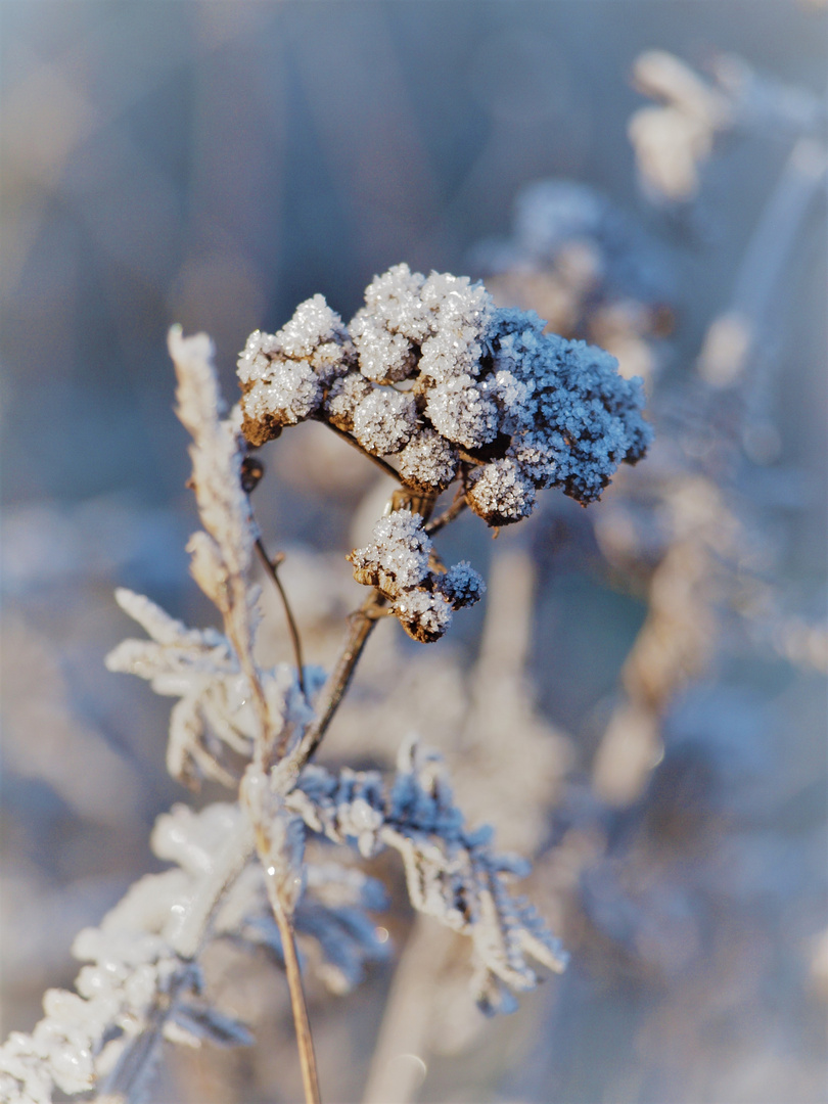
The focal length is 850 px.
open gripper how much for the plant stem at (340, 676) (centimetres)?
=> 0.2 centimetres
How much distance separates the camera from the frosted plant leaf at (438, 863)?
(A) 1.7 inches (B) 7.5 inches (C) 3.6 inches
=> C
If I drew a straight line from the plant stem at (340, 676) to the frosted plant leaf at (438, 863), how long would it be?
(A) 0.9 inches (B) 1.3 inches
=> A
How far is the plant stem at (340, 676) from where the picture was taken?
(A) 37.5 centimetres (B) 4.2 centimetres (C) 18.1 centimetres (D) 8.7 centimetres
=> D
